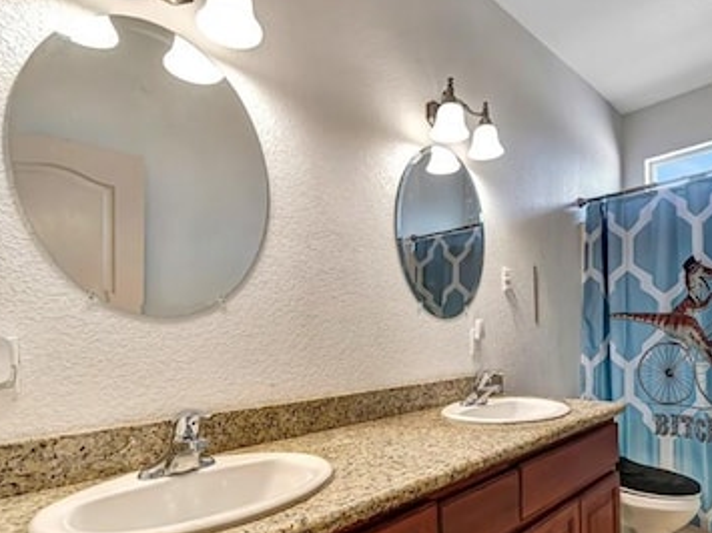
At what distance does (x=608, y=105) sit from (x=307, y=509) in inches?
124

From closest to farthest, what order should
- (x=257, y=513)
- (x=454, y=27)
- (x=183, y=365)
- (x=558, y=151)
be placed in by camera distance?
(x=257, y=513), (x=183, y=365), (x=454, y=27), (x=558, y=151)

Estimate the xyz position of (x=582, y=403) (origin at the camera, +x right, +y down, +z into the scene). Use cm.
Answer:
(87, 53, 161)

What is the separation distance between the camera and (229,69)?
1.34 m

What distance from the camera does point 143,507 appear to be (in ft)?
2.92

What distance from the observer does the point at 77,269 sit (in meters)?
1.06

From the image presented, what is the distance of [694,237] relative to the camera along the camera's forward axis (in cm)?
212

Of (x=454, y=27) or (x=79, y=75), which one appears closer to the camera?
(x=79, y=75)

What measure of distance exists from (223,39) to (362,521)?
1.14m

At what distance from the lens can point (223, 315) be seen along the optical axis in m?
1.23

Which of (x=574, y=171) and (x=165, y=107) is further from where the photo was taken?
(x=574, y=171)

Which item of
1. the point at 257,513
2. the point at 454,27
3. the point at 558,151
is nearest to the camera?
the point at 257,513

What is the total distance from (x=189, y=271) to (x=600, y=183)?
8.27ft

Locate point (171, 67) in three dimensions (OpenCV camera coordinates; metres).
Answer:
(-0.42, -0.46, 1.26)

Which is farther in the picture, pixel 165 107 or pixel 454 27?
pixel 454 27

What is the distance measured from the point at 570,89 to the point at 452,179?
126 cm

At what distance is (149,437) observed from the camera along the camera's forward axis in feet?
3.41

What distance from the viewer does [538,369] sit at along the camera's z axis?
213cm

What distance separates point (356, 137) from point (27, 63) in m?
0.82

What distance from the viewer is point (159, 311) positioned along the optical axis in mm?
1144

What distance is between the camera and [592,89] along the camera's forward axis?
2777 mm

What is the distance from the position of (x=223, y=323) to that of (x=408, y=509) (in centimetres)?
66

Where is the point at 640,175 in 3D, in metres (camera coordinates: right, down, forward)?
(1.91, -0.59, 2.93)
